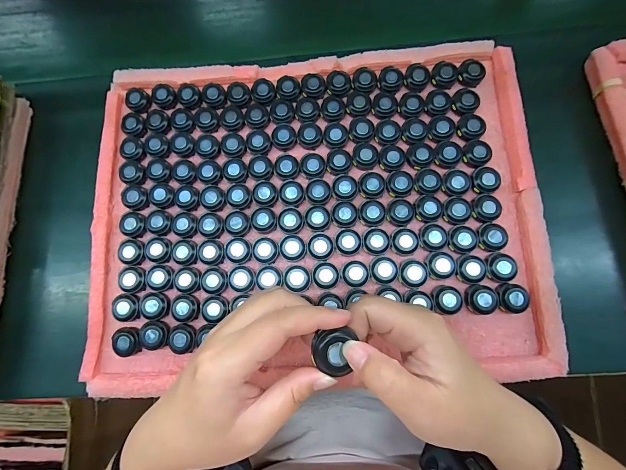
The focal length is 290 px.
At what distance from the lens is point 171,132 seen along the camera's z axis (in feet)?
1.203

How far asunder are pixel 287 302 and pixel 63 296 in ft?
1.095

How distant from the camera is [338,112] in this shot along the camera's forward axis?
1.137 feet

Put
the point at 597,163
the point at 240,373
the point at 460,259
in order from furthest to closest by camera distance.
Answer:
the point at 597,163 > the point at 460,259 > the point at 240,373

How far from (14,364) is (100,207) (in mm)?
215

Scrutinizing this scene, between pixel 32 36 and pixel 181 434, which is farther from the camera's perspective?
pixel 32 36

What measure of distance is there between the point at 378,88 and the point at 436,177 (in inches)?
5.18

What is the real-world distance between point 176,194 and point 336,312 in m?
0.257

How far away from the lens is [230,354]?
0.154 meters

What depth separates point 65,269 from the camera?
422mm

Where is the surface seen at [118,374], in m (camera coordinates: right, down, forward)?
(-0.206, 0.147, 0.311)

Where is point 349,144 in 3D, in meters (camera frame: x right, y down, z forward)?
(0.043, -0.106, 0.347)

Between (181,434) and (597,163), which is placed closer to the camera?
(181,434)

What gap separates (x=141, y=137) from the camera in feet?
1.203

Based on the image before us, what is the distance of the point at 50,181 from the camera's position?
1.358ft

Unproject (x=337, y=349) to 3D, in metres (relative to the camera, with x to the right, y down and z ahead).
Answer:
(0.014, 0.067, 0.172)

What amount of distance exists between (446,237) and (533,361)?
144 millimetres

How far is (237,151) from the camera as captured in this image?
0.346 meters

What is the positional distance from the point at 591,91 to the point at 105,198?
58.8cm

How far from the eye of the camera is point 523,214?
1.035ft

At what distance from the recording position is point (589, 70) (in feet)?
1.150

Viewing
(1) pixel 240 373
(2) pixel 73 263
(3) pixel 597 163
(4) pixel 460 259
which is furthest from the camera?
(2) pixel 73 263

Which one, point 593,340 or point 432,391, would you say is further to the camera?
point 593,340
